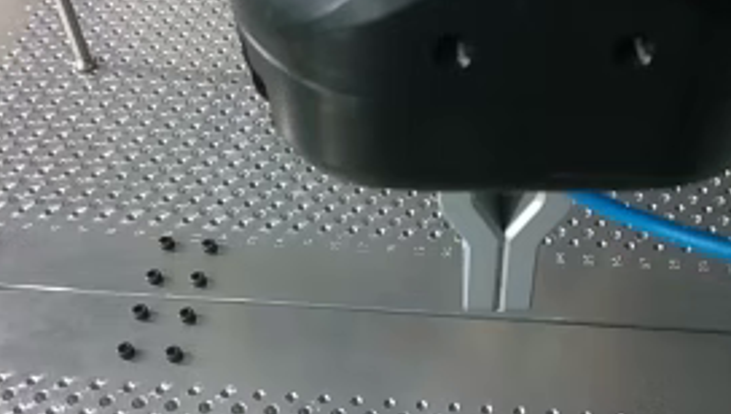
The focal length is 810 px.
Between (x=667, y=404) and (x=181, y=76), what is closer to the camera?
(x=667, y=404)

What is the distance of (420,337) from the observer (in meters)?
0.526

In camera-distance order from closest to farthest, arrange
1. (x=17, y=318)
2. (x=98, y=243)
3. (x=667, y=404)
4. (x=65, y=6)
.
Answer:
(x=667, y=404), (x=17, y=318), (x=98, y=243), (x=65, y=6)

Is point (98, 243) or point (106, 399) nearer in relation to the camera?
point (106, 399)

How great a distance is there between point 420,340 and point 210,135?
257 millimetres

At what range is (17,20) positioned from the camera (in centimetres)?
78.7

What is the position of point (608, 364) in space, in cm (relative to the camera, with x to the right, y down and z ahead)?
(15.4, 10.0, 50.5)

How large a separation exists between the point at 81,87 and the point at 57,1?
71mm

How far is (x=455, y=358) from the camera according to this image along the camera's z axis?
51.3cm

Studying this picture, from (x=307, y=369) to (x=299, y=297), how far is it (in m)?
0.058

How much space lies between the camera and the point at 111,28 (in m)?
0.773

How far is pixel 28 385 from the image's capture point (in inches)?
20.34

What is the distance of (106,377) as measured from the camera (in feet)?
1.696

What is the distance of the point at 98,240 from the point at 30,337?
0.280 feet

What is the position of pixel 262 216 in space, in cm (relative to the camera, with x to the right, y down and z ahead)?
(-7.5, 0.7, 60.5)

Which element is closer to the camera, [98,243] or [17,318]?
[17,318]

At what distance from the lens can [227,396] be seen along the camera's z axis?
1.665ft

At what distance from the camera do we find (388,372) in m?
0.509

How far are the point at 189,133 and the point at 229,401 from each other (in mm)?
253

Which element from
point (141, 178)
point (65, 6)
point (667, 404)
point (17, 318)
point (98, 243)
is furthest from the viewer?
point (65, 6)

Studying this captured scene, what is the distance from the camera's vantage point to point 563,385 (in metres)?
0.495

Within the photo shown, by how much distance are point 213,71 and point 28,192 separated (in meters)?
0.185

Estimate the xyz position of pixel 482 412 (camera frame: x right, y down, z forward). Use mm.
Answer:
(71, 125, 486)
